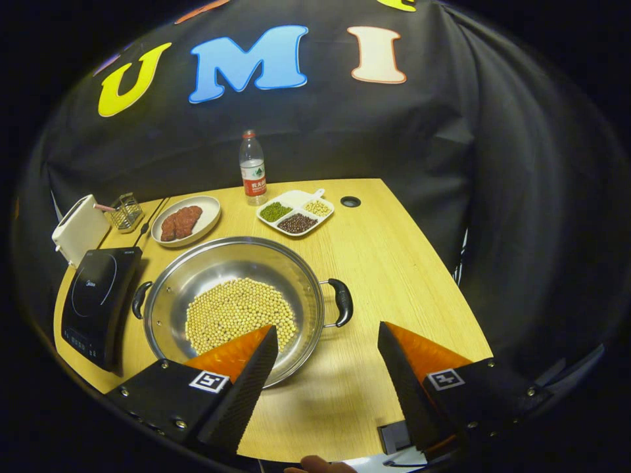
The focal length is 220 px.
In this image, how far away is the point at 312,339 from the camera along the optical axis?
21.1 centimetres

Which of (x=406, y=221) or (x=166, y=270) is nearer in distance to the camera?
(x=166, y=270)

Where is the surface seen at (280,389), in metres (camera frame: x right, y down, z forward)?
(-0.048, 0.224, 0.202)

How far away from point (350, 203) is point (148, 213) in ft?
2.19

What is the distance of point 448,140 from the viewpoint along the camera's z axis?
1.632 ft

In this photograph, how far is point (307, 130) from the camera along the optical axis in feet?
1.78

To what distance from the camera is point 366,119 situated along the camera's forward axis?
0.52m

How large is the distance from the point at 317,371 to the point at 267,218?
0.38 meters

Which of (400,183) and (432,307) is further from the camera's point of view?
(400,183)

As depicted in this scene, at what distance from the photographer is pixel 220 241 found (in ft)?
1.10

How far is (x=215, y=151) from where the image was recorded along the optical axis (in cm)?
55.8

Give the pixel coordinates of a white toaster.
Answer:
(79,226)

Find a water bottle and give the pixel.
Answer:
(252, 167)

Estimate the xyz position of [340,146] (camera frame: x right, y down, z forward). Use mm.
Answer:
(72, -311, 582)

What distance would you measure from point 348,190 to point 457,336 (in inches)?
19.95

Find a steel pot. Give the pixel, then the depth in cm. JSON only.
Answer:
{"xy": [212, 262], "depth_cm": 33.5}

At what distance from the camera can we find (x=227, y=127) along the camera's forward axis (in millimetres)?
508

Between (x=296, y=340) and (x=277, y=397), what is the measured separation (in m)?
0.10

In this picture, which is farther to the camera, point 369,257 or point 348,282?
point 369,257

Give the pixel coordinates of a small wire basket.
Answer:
(126, 212)

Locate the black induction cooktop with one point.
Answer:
(98, 296)

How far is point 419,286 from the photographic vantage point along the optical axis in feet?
1.07
